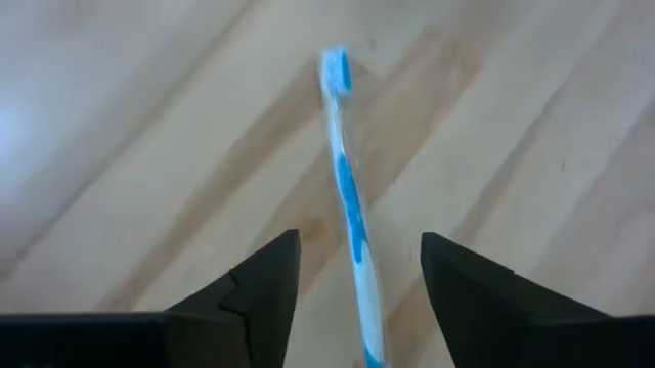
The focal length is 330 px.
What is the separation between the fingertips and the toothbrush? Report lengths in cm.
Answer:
13.0 centimetres
